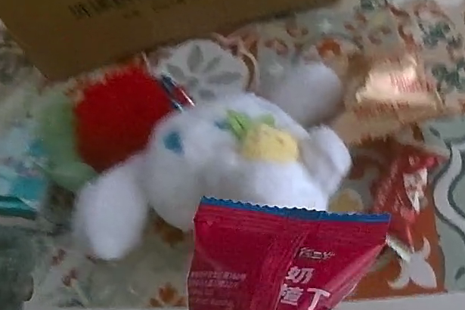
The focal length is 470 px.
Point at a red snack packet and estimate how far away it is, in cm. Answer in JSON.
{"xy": [265, 272], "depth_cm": 11.2}
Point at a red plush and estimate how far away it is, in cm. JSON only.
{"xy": [119, 112], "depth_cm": 22.7}
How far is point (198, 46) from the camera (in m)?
0.32
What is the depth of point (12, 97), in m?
0.35
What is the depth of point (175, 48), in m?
0.32
